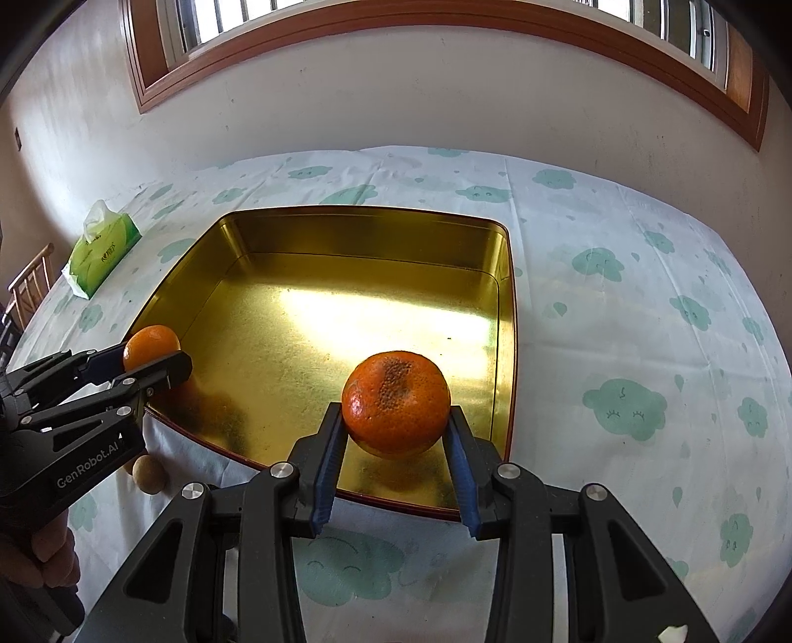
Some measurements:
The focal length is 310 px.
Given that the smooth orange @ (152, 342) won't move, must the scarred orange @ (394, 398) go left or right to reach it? left
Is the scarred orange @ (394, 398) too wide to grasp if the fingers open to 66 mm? No.
